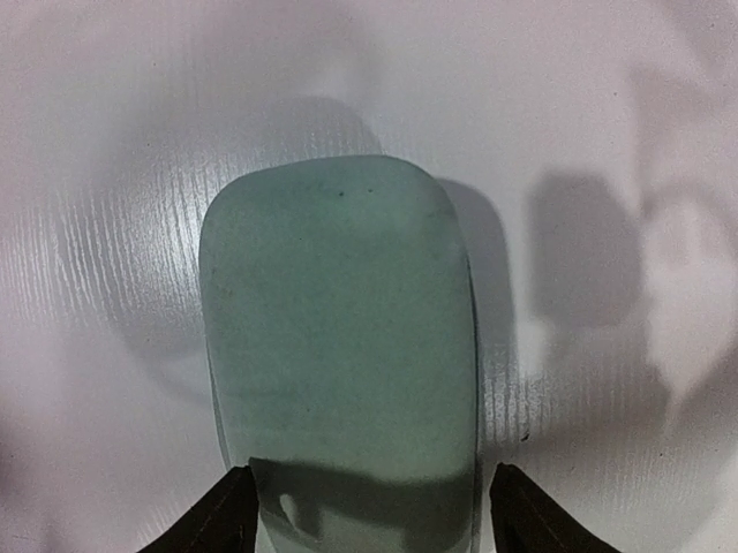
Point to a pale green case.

(340, 334)

